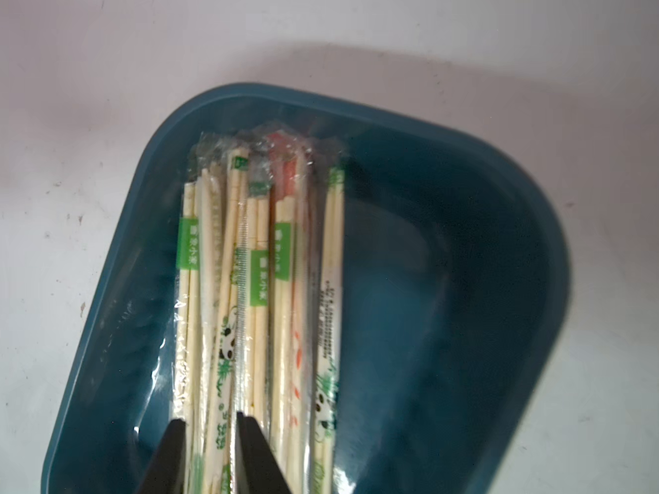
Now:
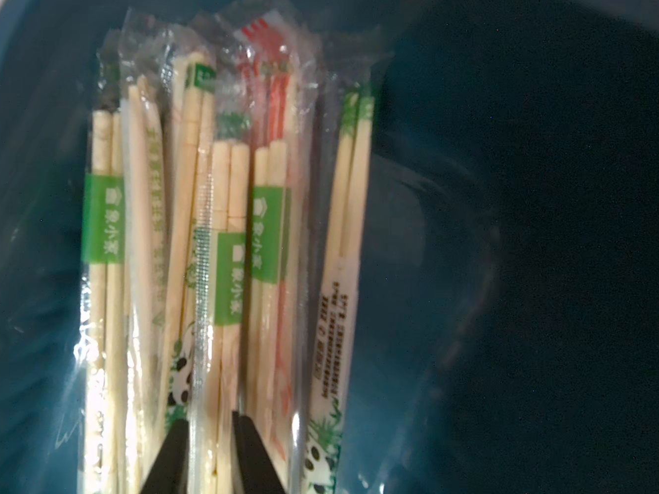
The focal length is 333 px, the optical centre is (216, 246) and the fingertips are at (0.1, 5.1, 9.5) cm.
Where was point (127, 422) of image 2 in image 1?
[199, 365]
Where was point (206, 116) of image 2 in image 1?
[243, 184]
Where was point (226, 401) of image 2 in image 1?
[258, 355]
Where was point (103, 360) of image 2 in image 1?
[187, 330]
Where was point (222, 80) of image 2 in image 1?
[255, 162]
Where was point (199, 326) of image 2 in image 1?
[240, 309]
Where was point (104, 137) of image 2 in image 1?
[190, 197]
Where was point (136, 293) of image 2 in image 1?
[204, 288]
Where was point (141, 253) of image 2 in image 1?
[207, 263]
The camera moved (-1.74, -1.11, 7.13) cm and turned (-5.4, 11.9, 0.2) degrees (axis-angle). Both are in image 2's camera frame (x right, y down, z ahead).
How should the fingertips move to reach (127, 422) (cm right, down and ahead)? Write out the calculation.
Same point in image 1: (199, 365)
Lens distortion: small
Without the rotation = (199, 365) rotated by (5.4, -11.9, -0.2) degrees = (130, 334)
Parallax in y = 334 - 422 = -88 px
Pixels from centre = 334 - 246 = 88 px
Depth = (focal length × move down - pixels from centre × move ahead) / parallax = (333 × (-1.11) - 88 × 7.13) / (-88) = (-369.63 - 627.44) / (-88) = -997.07 / (-88) = 11.3 cm
Right of the camera ≈ -3.0 cm
Down from the camera ≈ 5.6 cm
From the fingertips = (right, down, depth) - fingertips = (-3.0, 5.6, 11.3) - (0.1, 5.1, 9.5) = (-3.1, 0.5, 1.8) cm
Between the fingers? maybe
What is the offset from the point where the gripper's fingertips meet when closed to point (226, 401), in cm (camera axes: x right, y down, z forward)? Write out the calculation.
Same point in image 1: (258, 355)
Lens distortion: small
Without the rotation = (258, 355) rotated by (5.4, -11.9, -0.2) degrees = (189, 321)
Parallax in y = 321 - 401 = -80 px
Pixels from centre = 321 - 246 = 75 px
Depth = (focal length × move down - pixels from centre × move ahead) / parallax = (333 × (-1.11) - 75 × 7.13) / (-80) = (-369.63 - 534.75) / (-80) = -904.38 / (-80) = 11.3 cm
Right of the camera ≈ 0.4 cm
Down from the camera ≈ 4.9 cm
From the fingertips = (right, down, depth) - fingertips = (0.4, 4.9, 11.3) - (0.1, 5.1, 9.5) = (0.3, -0.2, 1.8) cm
Between the fingers? no
